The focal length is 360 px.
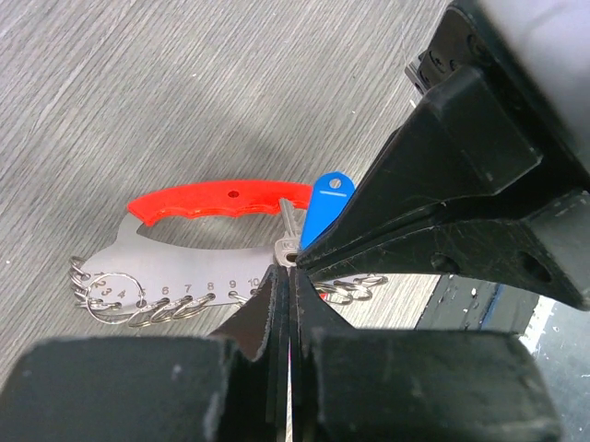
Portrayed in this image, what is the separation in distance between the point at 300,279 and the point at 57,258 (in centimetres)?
15.2

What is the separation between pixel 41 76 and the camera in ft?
0.627

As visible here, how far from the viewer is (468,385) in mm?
31

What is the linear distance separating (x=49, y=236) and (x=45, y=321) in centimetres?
4.6

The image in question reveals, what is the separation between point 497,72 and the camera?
0.063 metres

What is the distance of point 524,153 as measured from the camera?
6.6 centimetres

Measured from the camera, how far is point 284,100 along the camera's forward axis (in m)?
0.239

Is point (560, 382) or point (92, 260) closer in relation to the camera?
point (92, 260)

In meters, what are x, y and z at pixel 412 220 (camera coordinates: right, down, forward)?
(0.035, -0.001, 0.107)

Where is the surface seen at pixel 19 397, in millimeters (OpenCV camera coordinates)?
(-23, 15, 30)

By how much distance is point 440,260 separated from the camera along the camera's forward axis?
0.352ft

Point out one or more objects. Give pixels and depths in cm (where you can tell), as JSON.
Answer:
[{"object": "silver key", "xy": [288, 229], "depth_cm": 19.1}, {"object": "blue-headed key", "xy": [324, 205], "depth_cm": 16.0}, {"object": "keyring", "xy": [176, 253]}]

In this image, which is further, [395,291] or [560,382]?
[560,382]

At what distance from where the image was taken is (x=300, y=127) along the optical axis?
24.3 cm

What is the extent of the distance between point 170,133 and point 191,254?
74mm

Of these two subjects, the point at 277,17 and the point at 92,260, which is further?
the point at 277,17

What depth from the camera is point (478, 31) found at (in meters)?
0.062
